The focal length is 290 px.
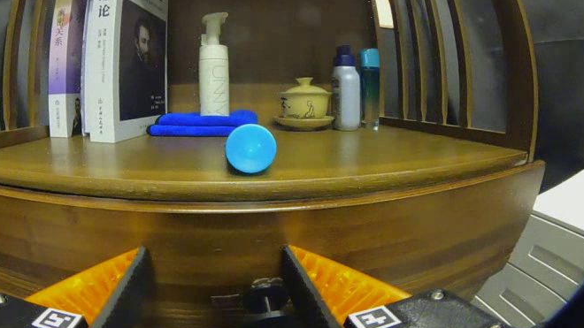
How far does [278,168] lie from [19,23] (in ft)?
1.130

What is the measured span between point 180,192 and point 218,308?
0.088 m

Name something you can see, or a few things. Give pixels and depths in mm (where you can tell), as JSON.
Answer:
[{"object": "drawer knob", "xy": [268, 316]}, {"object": "lidded teacup", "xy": [306, 100], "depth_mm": 402}, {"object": "folded blue cloth", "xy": [199, 120], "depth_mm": 344}, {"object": "white pump bottle", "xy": [214, 64], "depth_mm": 376}]

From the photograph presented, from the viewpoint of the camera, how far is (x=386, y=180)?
188 millimetres

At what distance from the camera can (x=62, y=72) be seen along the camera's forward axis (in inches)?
10.21

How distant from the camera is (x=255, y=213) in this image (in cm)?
14.8

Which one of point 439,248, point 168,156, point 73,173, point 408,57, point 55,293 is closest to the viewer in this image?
point 55,293

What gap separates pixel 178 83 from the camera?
0.472 meters

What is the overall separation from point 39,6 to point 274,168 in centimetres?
37.1

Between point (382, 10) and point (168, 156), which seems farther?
point (382, 10)

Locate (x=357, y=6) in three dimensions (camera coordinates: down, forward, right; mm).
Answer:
(-359, 510, 160)

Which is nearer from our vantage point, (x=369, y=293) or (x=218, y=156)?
(x=369, y=293)

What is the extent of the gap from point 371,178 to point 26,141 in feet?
1.165

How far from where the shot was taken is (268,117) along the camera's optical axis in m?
0.530

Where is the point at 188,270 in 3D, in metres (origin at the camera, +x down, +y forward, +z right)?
(0.070, 0.146, -0.053)

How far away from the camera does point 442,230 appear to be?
18.5 centimetres

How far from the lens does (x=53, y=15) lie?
236 millimetres

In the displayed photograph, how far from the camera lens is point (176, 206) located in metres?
0.145
